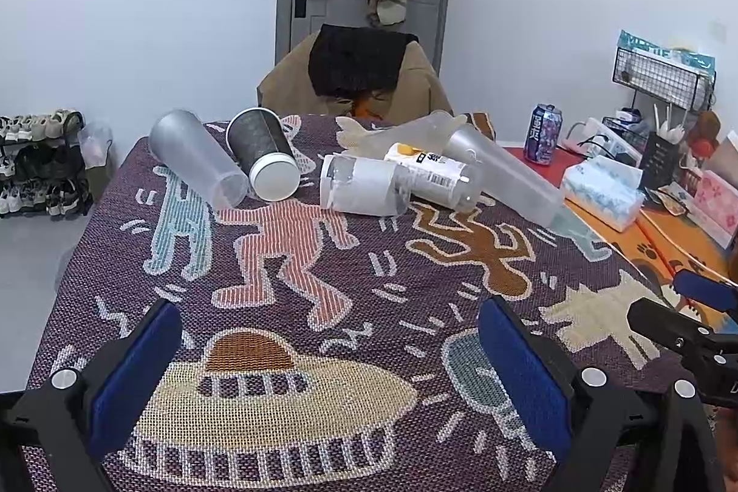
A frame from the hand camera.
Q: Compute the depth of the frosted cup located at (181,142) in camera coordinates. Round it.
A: 45 centimeters.
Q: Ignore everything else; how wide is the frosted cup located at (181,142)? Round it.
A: 7 centimeters.
